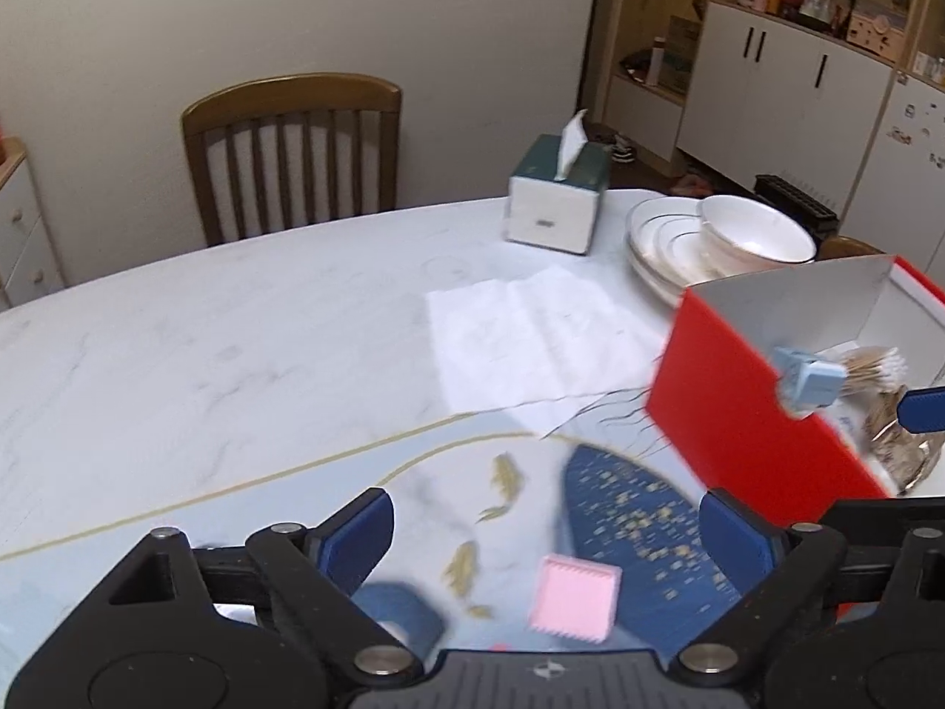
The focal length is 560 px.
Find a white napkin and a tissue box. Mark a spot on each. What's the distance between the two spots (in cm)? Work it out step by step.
White napkin: pixel (546, 335), depth ≈ 44.2 cm
Tissue box: pixel (551, 212), depth ≈ 52.5 cm
Difference across the image ≈ 12.5 cm
Depth difference = 52.5 - 44.2 = 8.3 cm
Straight-line distance = sqrt(difference across the image^2 + depth difference^2) = sqrt(12.5^2 + 8.3^2) = 15.0 cm
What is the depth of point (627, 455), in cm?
36.9
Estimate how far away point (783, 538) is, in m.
0.102
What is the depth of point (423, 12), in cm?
96.8
